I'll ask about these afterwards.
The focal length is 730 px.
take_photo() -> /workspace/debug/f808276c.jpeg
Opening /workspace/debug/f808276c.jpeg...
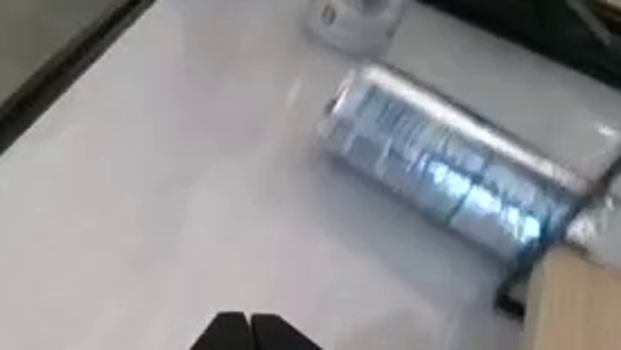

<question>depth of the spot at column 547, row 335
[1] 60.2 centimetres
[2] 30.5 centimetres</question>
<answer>2</answer>
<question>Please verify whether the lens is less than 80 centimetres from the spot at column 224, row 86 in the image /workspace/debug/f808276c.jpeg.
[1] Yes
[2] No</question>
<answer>1</answer>
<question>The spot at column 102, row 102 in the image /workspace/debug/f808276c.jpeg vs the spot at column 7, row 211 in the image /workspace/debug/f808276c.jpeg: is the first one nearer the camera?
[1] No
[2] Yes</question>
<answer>1</answer>
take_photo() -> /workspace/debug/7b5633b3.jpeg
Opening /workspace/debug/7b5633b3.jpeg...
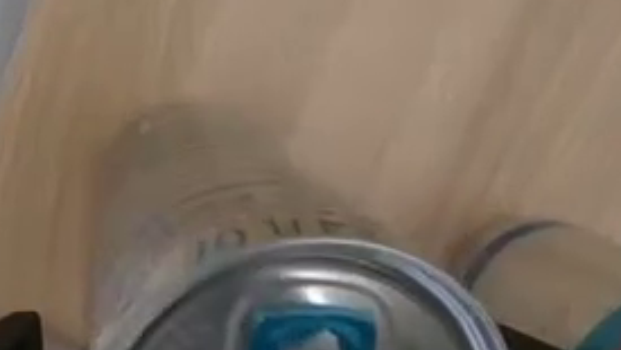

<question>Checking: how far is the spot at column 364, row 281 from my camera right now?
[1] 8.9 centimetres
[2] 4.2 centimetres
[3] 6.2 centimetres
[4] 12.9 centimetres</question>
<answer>1</answer>
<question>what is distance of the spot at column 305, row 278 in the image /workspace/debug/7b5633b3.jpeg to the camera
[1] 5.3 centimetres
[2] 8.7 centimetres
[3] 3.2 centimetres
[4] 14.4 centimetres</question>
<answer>2</answer>
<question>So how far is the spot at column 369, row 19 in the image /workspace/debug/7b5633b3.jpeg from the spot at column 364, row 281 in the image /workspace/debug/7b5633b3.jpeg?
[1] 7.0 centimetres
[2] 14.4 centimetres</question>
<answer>2</answer>
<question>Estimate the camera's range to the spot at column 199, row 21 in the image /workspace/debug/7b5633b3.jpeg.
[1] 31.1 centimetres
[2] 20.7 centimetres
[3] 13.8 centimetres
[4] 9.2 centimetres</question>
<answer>2</answer>
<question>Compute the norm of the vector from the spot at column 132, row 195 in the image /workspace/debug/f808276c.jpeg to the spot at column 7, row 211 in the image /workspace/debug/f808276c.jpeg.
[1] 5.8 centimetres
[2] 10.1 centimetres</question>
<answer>1</answer>
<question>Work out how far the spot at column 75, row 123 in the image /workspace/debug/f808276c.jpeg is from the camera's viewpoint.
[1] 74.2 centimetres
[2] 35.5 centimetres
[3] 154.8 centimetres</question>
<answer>2</answer>
